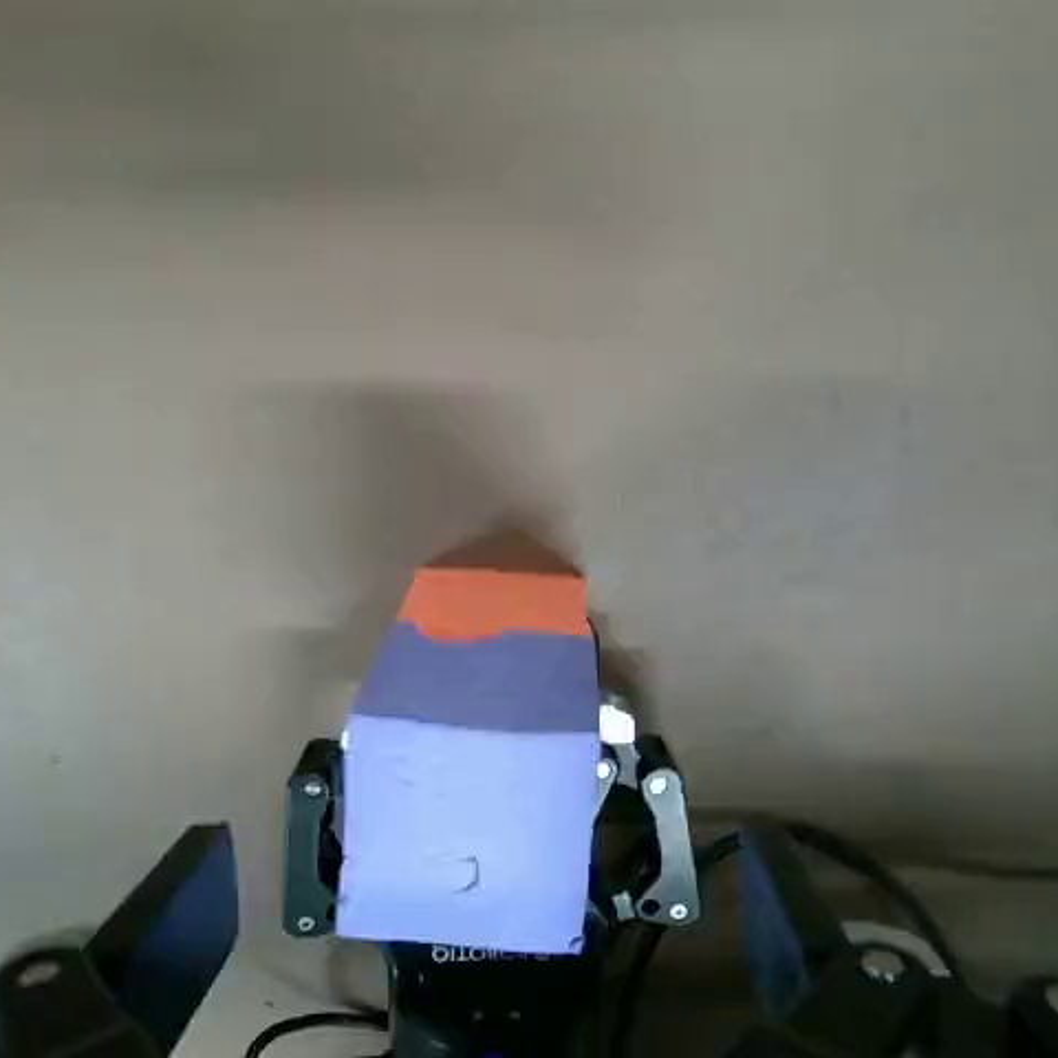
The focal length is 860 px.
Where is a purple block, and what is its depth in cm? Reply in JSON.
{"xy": [466, 825], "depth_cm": 19.6}
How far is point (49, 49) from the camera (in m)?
0.258
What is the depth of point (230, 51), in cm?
25.7
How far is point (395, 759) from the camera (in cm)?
19.3
